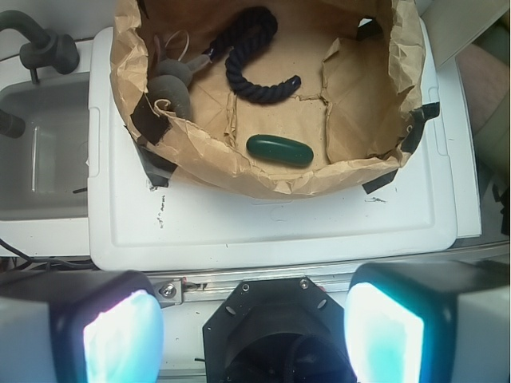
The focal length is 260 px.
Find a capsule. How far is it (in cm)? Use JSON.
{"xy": [279, 150], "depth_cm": 27.5}
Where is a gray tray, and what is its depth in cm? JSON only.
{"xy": [41, 152], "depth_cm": 30.7}
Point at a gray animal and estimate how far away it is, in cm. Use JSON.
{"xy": [170, 87], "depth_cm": 25.9}
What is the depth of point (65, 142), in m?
0.31
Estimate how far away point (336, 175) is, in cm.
16.7
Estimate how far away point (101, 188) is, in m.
0.29
